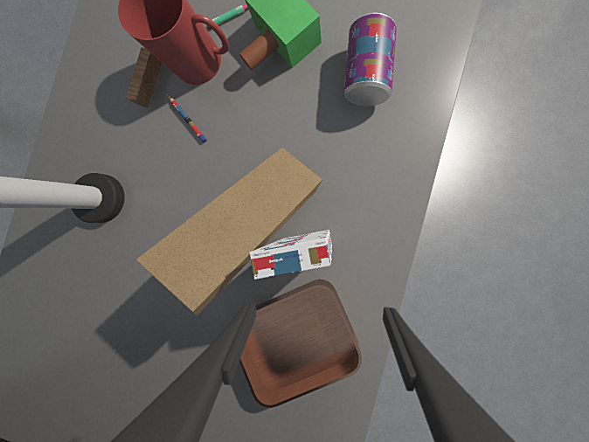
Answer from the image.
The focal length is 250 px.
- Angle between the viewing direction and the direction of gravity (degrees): 9
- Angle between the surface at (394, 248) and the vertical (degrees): 90
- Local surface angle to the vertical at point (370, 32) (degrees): 80
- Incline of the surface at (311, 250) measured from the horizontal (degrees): 0
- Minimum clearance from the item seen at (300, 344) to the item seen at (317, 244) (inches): 2.0
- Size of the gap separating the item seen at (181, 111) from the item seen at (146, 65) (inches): 1.3
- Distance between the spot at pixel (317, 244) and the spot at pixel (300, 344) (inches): 10.3
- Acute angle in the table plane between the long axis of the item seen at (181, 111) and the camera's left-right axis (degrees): 50
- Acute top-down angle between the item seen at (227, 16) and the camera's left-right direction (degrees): 24
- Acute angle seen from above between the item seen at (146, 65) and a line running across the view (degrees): 74
